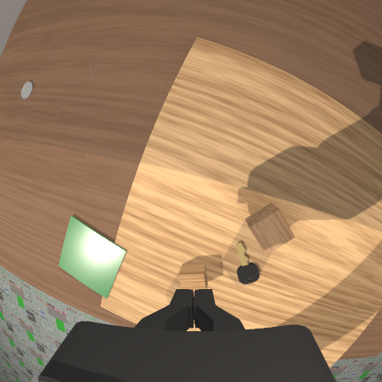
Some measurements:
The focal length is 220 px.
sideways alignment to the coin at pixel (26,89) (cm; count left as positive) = 24
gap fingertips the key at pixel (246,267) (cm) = 10
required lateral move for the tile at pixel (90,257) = left
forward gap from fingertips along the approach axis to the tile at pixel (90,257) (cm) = 9
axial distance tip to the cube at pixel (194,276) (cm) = 6
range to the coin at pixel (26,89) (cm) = 19
